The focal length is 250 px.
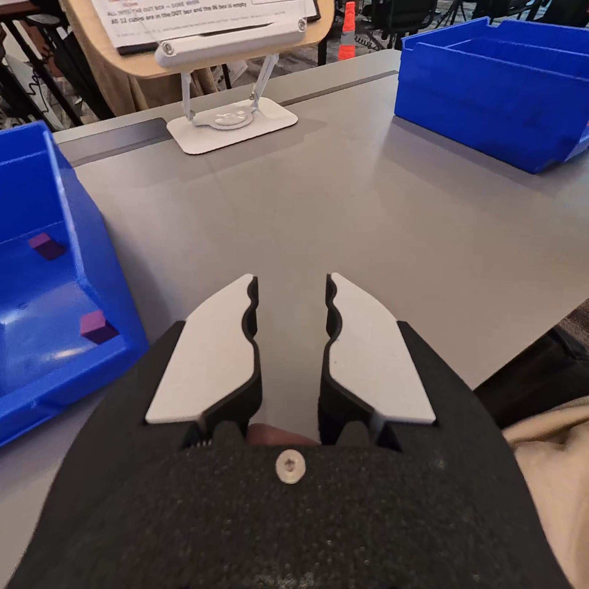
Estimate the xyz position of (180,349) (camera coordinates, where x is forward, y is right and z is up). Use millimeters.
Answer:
(80, -37, -18)

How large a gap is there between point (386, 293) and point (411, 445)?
0.655 feet

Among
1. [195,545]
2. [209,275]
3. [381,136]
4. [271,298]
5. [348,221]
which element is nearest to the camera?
[195,545]

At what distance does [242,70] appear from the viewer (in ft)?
6.37

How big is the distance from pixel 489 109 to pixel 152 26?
445 mm

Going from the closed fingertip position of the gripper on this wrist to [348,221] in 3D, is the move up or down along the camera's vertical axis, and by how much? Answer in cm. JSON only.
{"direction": "up", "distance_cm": 8.0}

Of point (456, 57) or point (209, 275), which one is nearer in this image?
point (209, 275)

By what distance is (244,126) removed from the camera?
46.5 cm

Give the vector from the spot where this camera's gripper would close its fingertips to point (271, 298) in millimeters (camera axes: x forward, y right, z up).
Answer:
(102, -22, -14)

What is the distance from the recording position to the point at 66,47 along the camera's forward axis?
125.3 centimetres

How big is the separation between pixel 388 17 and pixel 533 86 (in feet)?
9.50

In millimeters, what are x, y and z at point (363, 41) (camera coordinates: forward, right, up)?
(3242, 911, 3314)

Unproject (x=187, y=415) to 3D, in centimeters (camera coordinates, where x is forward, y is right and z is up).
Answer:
(6.2, -2.7, -3.0)

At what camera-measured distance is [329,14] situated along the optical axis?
0.37 m

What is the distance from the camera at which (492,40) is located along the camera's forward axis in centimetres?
44.6

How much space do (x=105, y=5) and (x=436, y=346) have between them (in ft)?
1.64

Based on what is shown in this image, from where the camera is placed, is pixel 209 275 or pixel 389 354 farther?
pixel 209 275

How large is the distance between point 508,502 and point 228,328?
0.08 m

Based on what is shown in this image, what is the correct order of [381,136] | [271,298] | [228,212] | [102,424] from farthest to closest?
[381,136], [228,212], [271,298], [102,424]

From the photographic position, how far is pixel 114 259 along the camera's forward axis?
0.26 meters

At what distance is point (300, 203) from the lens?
33.0 centimetres

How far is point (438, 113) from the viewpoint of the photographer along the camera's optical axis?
1.308ft

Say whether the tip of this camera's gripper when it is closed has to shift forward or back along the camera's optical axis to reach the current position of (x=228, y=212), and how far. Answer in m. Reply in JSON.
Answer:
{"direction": "forward", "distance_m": 0.183}

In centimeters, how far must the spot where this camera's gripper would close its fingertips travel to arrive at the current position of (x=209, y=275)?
15.3

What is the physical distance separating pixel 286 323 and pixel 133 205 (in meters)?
0.29

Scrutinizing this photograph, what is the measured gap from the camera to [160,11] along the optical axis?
29.4 cm

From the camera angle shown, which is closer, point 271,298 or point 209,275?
point 271,298
